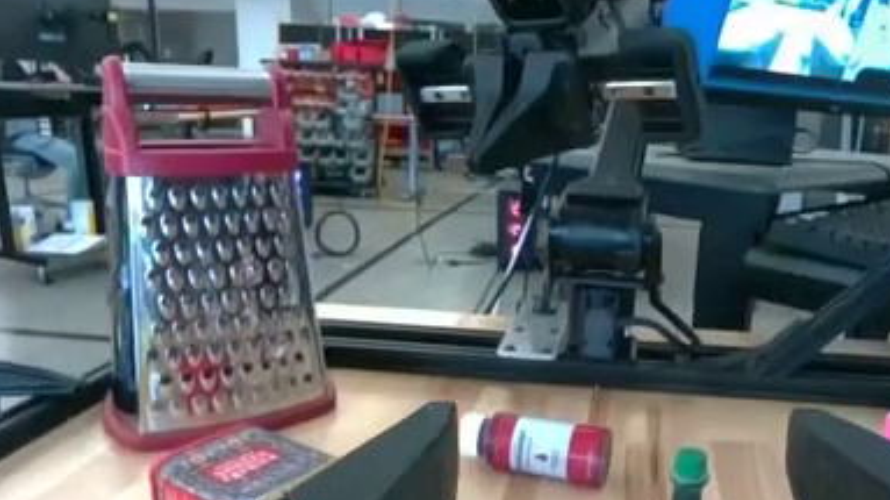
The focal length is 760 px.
> Measuring each object's horizontal distance from the right edge of the image, which is farther, the green cap at <693, 463> or the red bottle at <521, 445>?
The red bottle
> If a gripper meant to grasp the rightmost of the red bottle at <521, 445> or the green cap at <693, 463> in the image slipped onto the other one, which did it end up grasping?
The red bottle
